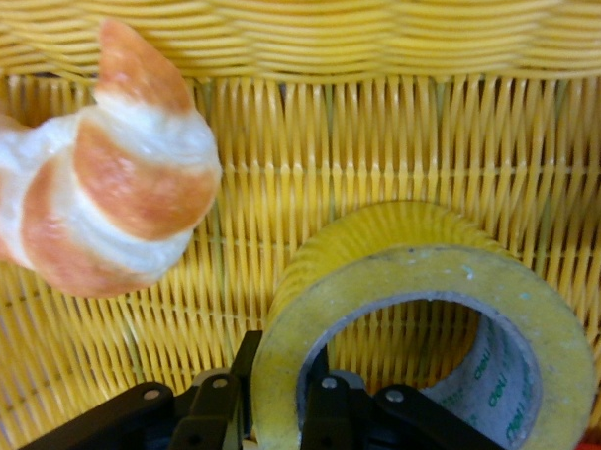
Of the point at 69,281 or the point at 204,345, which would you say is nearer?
the point at 69,281

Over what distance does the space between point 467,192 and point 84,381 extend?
20.1 cm

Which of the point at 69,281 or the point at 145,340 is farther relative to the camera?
the point at 145,340

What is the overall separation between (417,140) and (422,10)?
0.168 ft

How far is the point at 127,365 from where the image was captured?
0.622 ft

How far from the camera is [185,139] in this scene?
4.46 inches

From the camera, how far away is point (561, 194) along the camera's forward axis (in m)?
0.146

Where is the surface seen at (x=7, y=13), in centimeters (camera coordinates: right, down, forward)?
(-8.3, -6.0, 11.0)

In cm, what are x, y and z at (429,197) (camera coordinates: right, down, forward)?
(5.1, -1.1, 15.1)

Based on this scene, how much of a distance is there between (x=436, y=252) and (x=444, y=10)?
0.066 metres

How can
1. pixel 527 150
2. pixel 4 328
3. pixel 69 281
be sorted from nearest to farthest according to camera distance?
pixel 69 281 → pixel 527 150 → pixel 4 328

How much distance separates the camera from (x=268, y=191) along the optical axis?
0.510 ft

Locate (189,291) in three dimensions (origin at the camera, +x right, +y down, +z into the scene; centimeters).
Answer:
(-5.0, 3.0, 17.3)

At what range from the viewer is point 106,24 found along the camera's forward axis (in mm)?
109

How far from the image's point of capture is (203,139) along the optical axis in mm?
118

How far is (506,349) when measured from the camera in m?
0.142

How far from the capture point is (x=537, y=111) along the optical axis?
0.451 feet

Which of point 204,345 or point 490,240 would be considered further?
point 204,345

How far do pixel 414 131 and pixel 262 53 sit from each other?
0.062m

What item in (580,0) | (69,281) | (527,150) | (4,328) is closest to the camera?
(580,0)

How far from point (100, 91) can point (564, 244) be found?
17.6cm

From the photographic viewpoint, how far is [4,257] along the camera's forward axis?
0.421ft
